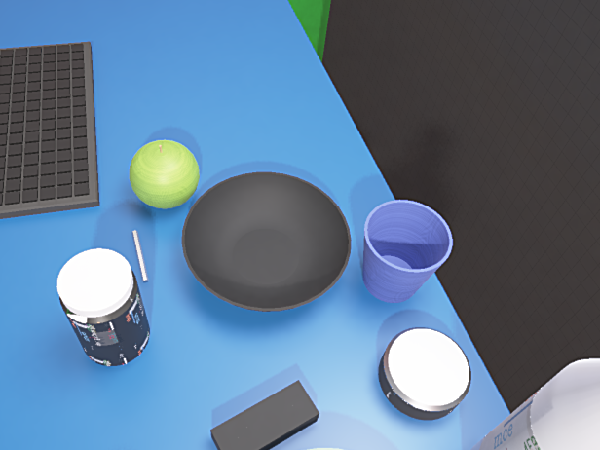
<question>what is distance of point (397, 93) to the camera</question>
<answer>118.1 cm.</answer>
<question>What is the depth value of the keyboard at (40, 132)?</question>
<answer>71.7 cm.</answer>
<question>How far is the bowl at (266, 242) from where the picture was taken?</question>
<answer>66.1 cm.</answer>
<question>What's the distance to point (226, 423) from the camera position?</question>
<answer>51.7 cm.</answer>
